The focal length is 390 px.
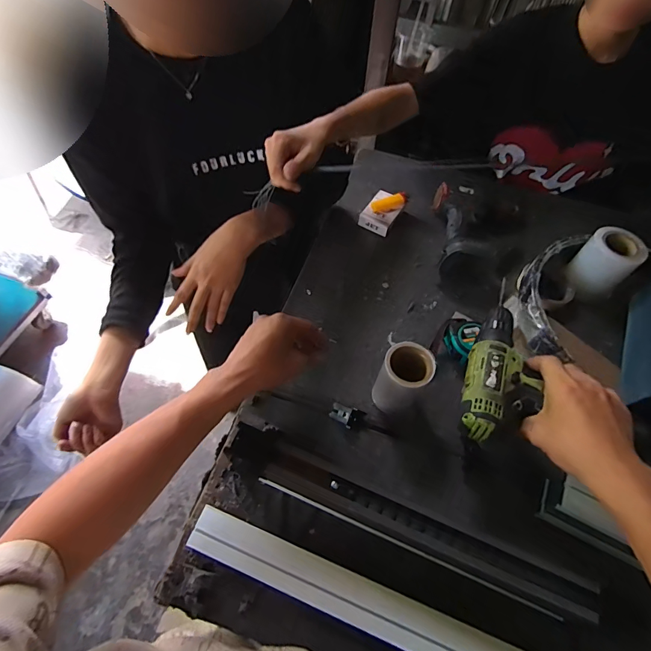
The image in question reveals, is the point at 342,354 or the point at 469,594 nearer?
the point at 469,594

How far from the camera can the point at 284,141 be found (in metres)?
0.475

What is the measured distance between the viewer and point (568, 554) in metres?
0.464

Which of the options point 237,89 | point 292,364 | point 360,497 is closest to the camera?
point 360,497

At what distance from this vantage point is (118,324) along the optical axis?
0.620 meters

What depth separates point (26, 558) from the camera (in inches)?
11.68

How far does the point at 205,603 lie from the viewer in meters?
0.421

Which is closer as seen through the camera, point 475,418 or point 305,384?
point 475,418

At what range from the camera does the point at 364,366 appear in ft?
1.944

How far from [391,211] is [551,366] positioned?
43.1cm

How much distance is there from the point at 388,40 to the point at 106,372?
1.151 meters

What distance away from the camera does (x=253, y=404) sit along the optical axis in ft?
1.780

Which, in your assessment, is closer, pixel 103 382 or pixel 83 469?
pixel 83 469

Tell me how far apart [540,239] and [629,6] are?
365 millimetres

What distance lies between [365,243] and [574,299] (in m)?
0.372

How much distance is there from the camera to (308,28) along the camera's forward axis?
1.763ft

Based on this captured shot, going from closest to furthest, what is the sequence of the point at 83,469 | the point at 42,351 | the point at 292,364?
the point at 83,469 < the point at 292,364 < the point at 42,351

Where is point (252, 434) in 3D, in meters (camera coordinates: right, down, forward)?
(-0.097, 0.144, 0.517)

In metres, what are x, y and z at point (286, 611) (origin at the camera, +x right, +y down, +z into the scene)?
(-0.044, 0.326, 0.444)

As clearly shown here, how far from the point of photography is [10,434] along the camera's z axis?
166.2 centimetres

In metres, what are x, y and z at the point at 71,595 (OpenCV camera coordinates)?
(-0.884, 0.940, 1.357)

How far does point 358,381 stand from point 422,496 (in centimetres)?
17.3

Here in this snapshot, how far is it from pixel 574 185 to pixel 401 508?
80.5 cm
